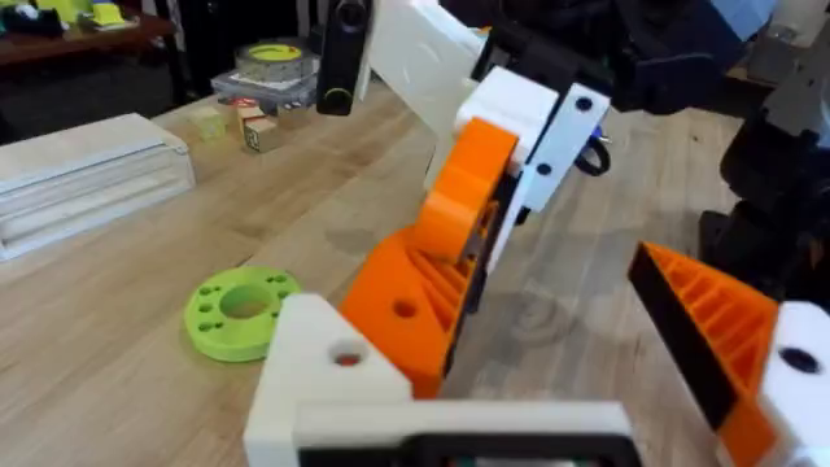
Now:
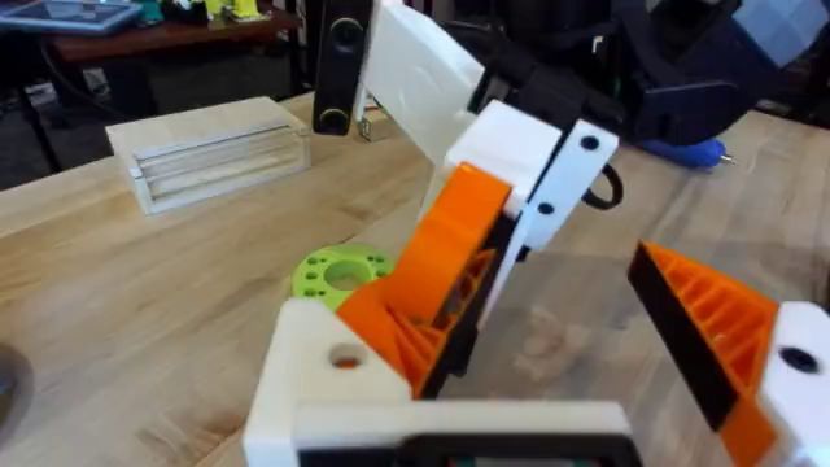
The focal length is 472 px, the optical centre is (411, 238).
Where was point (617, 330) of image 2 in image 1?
[525, 317]
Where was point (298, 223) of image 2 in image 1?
[187, 250]
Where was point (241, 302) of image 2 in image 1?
[126, 349]
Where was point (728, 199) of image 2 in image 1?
[609, 177]
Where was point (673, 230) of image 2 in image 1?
[565, 212]
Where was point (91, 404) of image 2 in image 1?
out of view
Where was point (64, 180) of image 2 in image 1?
out of view
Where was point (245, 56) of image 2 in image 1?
[117, 67]
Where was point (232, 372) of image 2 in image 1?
[122, 432]
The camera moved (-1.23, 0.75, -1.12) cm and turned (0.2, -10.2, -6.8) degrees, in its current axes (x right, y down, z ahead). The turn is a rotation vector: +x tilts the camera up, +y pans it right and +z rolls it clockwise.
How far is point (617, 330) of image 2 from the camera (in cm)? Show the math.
Same point in image 1: (525, 317)
Lens distortion: small
Without the rotation = (525, 317) rotated by (-0.2, 10.2, 6.8) degrees = (608, 342)
Parallax in y = 342 - 330 = 12 px
Pixels from centre = 342 - 238 = 104 px
Depth = (focal length * move down - pixels from centre * move ahead) / parallax = (472 * 0.75 - 104 * (-1.12)) / 12 = (354 - (-116.48)) / 12 = 470.48 / 12 = 39.2 cm
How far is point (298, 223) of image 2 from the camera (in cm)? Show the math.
Same point in image 1: (187, 250)
Lens distortion: small
Without the rotation = (187, 250) rotated by (-0.2, 10.2, 6.8) degrees = (283, 231)
Parallax in x = 283 - 298 = -15 px
Pixels from centre = 283 - 411 = -128 px
Depth = (focal length * move right - pixels from centre * move ahead) / parallax = (472 * (-1.23) - (-128) * (-1.12)) / (-15) = (-580.56 - 143.36) / (-15) = -723.92 / (-15) = 48.3 cm
